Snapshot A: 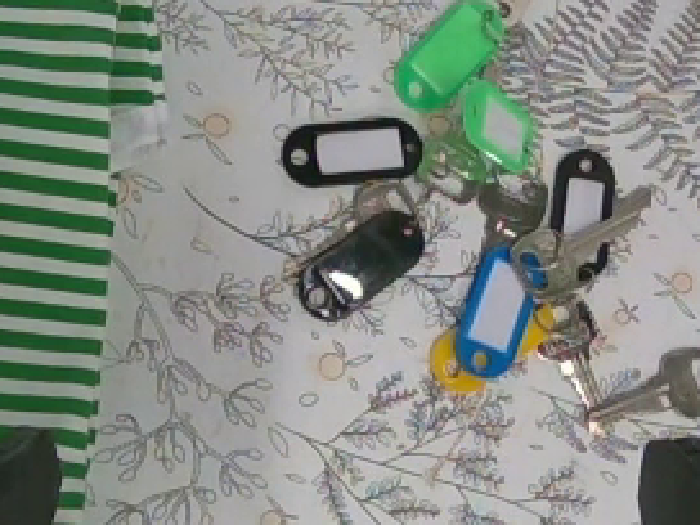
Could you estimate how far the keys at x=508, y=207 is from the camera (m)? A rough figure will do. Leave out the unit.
0.35
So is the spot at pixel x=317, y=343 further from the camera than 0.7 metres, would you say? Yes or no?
no
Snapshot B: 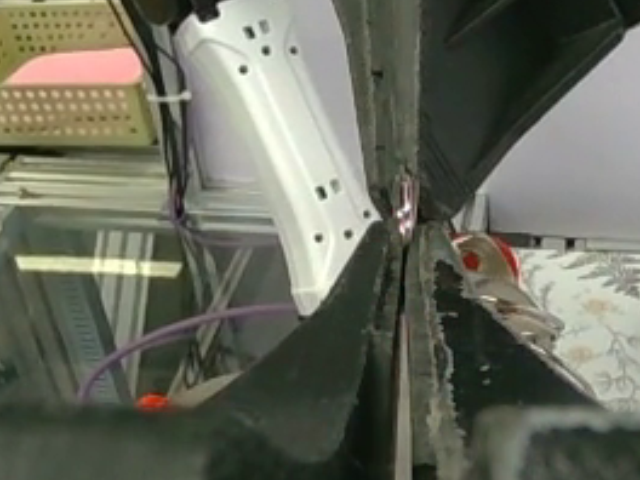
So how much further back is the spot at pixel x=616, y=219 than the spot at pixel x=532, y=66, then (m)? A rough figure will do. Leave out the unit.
0.67
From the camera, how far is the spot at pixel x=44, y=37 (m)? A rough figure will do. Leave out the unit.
1.24
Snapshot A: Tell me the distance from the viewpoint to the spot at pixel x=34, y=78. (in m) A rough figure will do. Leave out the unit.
0.31
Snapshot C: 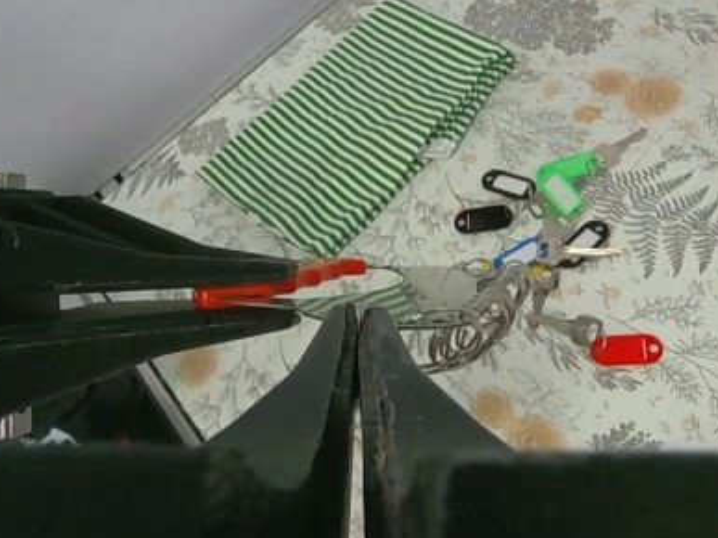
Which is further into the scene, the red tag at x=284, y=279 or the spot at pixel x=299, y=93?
spot at pixel x=299, y=93
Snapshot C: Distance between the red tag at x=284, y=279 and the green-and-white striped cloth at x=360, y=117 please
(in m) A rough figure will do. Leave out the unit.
0.51
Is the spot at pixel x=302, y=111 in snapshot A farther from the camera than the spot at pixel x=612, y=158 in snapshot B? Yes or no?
no
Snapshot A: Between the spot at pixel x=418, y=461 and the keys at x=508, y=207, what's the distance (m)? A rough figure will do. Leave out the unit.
0.09
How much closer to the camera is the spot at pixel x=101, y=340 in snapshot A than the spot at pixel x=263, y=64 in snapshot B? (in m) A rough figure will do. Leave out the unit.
0.25
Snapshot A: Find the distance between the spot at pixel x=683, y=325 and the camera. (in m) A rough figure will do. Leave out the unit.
0.36
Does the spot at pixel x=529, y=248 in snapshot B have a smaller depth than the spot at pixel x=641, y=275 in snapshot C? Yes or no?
no
